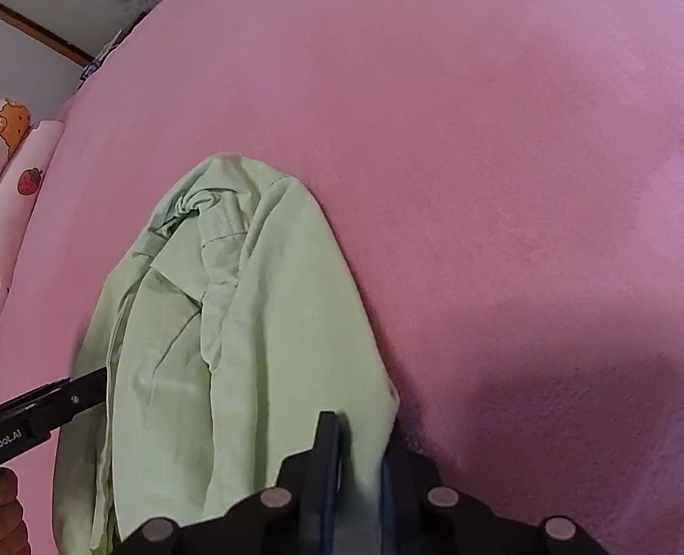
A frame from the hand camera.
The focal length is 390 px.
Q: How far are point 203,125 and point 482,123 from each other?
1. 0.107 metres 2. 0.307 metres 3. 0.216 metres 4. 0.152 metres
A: 3.
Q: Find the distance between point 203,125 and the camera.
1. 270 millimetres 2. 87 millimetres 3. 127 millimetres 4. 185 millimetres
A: 1.
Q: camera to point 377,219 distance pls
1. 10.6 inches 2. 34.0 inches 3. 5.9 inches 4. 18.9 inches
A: 3.
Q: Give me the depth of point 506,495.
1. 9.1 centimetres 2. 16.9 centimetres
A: 1.
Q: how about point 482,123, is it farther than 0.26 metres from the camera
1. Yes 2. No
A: 2.
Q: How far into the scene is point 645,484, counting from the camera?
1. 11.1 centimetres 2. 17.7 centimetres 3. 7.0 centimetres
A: 3.
